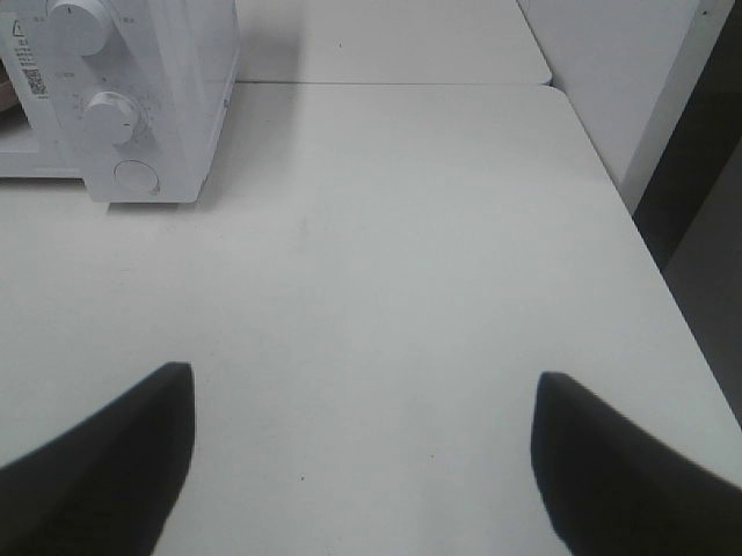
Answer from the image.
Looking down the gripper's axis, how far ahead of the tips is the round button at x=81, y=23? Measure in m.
Approximately 0.321 m.
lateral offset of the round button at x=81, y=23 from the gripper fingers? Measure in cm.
That's 18.7 cm left.
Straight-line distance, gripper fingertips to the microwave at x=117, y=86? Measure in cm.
The gap is 40.2 cm.
